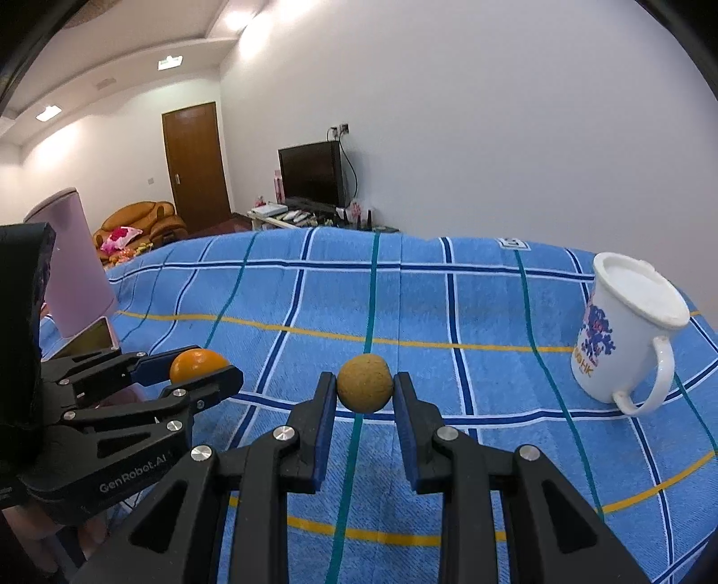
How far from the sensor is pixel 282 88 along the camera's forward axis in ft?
5.777

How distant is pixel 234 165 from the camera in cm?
320.5

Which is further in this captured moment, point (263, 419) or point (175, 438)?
point (263, 419)

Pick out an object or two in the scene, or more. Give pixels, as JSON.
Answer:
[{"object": "mug", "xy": [628, 342]}]

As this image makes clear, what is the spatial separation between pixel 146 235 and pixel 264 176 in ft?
5.682

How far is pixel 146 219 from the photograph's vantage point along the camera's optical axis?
2660 mm

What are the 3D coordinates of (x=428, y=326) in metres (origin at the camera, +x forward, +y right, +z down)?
(0.248, 0.061, 0.015)

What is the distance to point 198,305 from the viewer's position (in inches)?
10.97

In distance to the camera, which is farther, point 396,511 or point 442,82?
point 442,82

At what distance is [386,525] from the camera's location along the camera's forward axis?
0.369 ft

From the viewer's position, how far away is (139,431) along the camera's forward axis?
74 mm

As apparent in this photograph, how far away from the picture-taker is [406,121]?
3.846ft

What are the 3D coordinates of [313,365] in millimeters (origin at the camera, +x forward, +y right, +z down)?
(218, -39, 45)

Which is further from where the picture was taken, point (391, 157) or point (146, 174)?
point (146, 174)

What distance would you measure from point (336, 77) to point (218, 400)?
197.6 cm

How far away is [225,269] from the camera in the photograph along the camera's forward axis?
0.305 m

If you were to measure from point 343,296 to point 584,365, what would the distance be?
23.2cm

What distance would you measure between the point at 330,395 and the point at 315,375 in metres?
0.110
